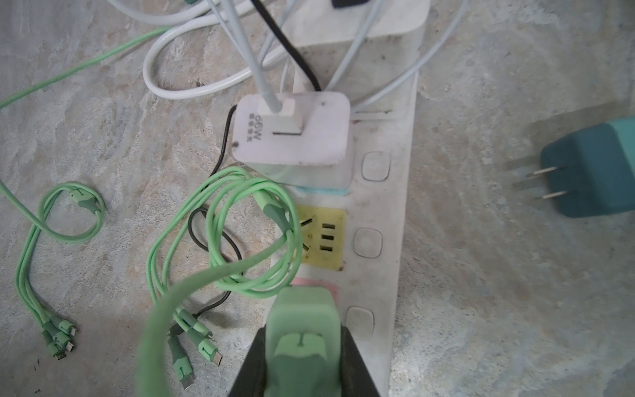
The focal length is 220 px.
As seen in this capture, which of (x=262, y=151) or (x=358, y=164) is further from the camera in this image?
(x=358, y=164)

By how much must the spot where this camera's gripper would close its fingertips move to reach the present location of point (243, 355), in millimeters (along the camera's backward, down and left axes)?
(-82, 53, 48)

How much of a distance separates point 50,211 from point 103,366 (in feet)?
0.585

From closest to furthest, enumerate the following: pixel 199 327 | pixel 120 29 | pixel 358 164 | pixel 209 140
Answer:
pixel 358 164 < pixel 199 327 < pixel 209 140 < pixel 120 29

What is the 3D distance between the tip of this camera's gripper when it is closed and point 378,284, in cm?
5.4

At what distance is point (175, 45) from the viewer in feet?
0.744

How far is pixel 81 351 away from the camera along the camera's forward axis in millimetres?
225

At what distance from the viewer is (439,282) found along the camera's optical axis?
14.4cm

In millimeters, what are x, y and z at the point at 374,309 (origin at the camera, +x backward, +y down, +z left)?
(-125, 50, -39)

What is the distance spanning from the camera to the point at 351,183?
0.135m

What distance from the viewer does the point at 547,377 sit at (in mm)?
125

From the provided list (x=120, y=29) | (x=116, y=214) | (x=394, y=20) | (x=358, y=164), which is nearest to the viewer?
(x=394, y=20)

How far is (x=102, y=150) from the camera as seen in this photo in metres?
0.242

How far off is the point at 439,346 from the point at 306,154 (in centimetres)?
14.1

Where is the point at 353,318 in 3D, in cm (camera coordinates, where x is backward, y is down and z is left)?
(-12.8, 5.6, -2.7)

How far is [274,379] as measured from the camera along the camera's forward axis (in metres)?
0.072

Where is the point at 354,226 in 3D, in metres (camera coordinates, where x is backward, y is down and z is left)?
(-0.132, 0.007, -0.029)

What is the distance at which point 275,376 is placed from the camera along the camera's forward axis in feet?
0.236

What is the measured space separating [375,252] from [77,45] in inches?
15.96

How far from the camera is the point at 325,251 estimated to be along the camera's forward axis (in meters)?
0.136

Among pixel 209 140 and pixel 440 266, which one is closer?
pixel 440 266

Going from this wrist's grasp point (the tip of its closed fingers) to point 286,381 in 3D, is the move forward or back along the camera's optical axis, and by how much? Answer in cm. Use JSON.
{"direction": "back", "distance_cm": 2.4}

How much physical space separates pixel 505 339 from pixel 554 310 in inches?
1.18

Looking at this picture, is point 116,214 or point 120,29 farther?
point 120,29

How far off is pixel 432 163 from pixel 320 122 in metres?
0.100

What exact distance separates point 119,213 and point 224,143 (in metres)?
0.134

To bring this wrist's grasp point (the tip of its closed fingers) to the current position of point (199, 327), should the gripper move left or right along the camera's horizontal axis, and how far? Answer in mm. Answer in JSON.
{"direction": "left", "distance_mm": 85}
